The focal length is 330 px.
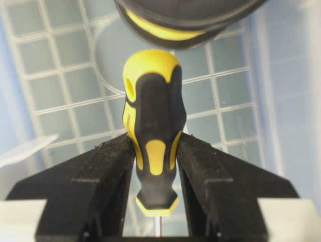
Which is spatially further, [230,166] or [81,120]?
[81,120]

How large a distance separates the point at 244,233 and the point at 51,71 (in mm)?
186

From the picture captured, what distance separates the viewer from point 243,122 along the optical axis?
23.3 centimetres

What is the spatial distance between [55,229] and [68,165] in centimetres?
2.9

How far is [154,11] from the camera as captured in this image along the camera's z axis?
0.136 metres

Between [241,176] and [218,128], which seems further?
[218,128]

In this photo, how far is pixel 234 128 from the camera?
0.234 meters

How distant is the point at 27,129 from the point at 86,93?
5.1 centimetres

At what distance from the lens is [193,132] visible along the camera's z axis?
0.235 meters

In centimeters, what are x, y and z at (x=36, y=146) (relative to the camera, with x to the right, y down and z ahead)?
(-8.8, 1.5, 23.6)

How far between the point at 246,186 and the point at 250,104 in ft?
0.497

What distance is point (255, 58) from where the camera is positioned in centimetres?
22.1

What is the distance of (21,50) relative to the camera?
8.74 inches

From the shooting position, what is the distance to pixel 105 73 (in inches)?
8.84

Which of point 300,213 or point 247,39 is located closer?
point 300,213

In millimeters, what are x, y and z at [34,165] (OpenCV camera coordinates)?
(-91, 29, 241)

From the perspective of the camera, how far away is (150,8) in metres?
0.136
